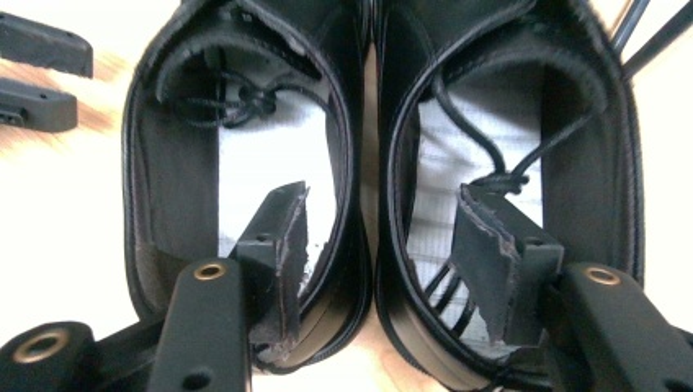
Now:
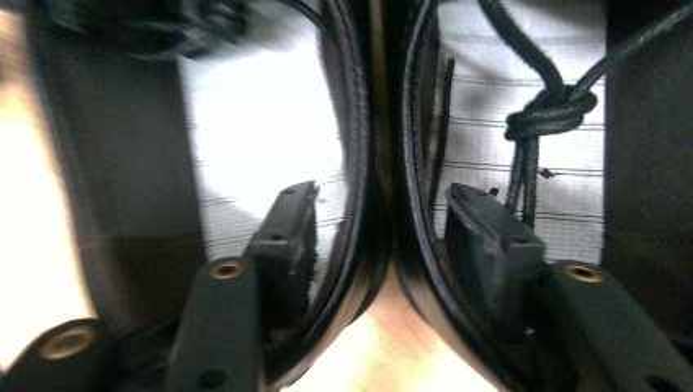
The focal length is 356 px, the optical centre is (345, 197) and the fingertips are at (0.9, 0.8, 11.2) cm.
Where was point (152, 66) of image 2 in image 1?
[200, 130]
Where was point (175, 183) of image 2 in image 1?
[201, 221]
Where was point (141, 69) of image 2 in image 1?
[192, 132]
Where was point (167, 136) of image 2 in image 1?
[200, 183]
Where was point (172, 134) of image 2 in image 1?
[203, 183]
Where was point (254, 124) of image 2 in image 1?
[265, 181]
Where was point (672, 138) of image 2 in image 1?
[586, 211]
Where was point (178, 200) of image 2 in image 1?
[201, 234]
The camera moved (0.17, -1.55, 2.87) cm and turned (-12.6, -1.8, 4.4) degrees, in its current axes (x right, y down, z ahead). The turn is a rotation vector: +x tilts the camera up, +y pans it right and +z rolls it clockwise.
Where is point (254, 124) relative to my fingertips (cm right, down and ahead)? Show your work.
Match in image 1: (265, 181)
Lens distortion: small
With the camera's turn undone = (265, 181) rotated by (12.6, 1.8, -4.4) degrees = (270, 107)
Shift in y = 107 - 124 = -17 px
Pixels from centre = 107 - 197 = -90 px
Depth = (focal length * move down - pixels from centre * move ahead) / shift = (356 * (-1.55) - (-90) * 2.87) / (-17) = (-551.8 - (-258.3)) / (-17) = -293.5 / (-17) = 17.3 cm
Right of the camera = (x - centre x) * depth / focal length = (254 - 345) * 17.3 / 356 = -4.4 cm
Down from the camera = (y - centre y) * depth / focal length = (124 - 197) * 17.3 / 356 = -3.5 cm
Offset = (right, down, depth) - fingertips = (-4.4, -3.5, 17.3) - (0.9, 0.8, 11.2) = (-5.3, -4.3, 6.1) cm
Would closing now pinch that exact spot? no
